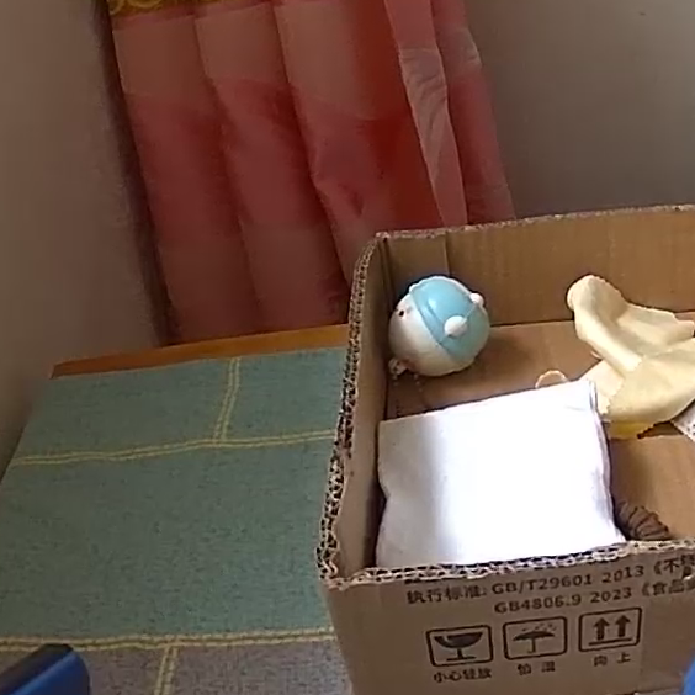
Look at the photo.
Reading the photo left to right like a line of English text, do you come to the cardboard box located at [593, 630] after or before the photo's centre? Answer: after
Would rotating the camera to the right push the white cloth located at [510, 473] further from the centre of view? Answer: no
